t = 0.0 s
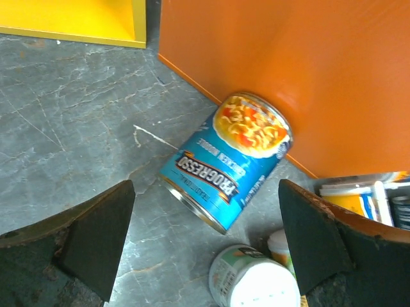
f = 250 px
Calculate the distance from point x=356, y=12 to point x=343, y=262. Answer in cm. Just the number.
11.9

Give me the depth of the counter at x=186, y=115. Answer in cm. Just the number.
28.8

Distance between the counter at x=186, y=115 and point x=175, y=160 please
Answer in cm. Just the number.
8.8

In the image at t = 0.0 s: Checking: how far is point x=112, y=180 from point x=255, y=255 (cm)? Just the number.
16.2

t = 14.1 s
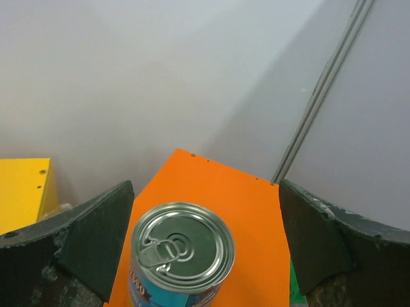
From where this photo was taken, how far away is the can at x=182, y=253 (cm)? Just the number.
19.9

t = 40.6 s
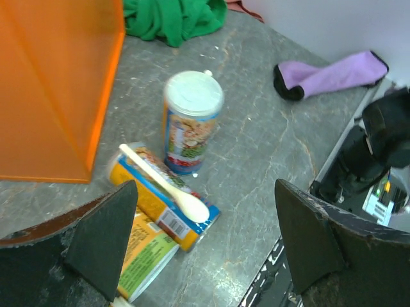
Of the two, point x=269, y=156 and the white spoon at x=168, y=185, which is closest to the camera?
white spoon at x=168, y=185

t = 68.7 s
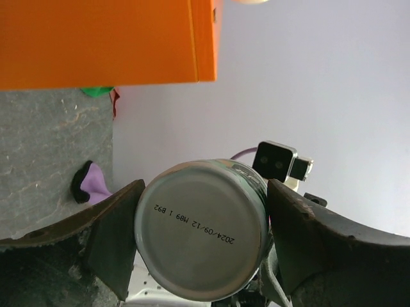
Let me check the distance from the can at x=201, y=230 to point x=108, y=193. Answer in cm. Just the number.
62.4

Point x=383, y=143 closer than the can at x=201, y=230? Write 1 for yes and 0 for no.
0

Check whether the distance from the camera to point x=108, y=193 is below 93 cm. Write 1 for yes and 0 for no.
1

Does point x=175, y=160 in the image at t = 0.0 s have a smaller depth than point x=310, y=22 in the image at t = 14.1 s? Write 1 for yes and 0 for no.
1

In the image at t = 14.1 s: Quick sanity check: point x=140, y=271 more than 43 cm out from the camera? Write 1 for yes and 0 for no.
0

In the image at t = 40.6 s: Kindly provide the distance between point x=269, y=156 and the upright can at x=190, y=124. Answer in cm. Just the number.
19.7

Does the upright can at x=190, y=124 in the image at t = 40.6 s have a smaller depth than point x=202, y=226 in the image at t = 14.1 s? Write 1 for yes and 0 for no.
0

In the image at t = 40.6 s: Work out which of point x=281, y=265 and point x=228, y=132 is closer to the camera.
point x=281, y=265

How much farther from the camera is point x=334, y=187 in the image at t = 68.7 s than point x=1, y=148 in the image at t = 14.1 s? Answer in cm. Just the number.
32.7

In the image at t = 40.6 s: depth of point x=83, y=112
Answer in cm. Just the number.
31.5

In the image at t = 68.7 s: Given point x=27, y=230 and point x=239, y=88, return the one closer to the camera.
point x=27, y=230

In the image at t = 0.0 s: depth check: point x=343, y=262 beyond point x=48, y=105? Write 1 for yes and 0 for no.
0

